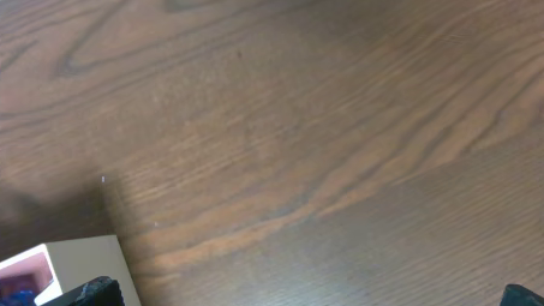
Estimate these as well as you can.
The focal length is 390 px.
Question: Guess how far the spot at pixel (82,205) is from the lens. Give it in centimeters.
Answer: Depth: 40.3 cm.

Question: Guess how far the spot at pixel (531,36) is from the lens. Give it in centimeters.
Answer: Depth: 33.9 cm.

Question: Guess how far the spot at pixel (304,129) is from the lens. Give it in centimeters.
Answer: Depth: 36.9 cm.

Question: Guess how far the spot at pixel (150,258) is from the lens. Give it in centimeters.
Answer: Depth: 38.2 cm.

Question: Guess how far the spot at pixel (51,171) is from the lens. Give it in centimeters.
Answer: Depth: 41.5 cm.

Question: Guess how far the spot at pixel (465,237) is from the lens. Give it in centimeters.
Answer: Depth: 32.7 cm.

